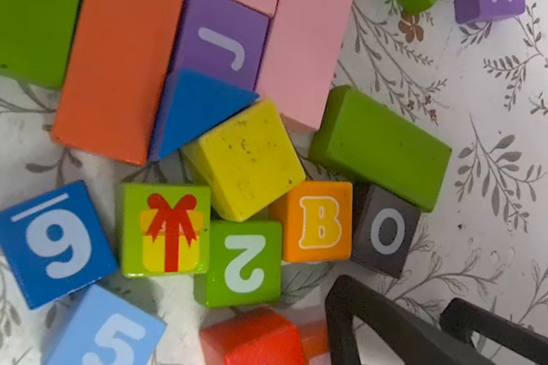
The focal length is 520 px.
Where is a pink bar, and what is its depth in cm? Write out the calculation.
Pixel: (315, 4)
Edge pixels: (270, 27), (341, 44)
Apparent size = √((341 - 270)² + (44 - 27)²) = 73 px
Real size ≈ 2.9 cm
Depth = focal length × real size / apparent size = 520 × 2.9 / 73 = 20.7 cm
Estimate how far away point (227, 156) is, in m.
0.167
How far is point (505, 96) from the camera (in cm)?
26.4
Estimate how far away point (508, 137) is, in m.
0.267
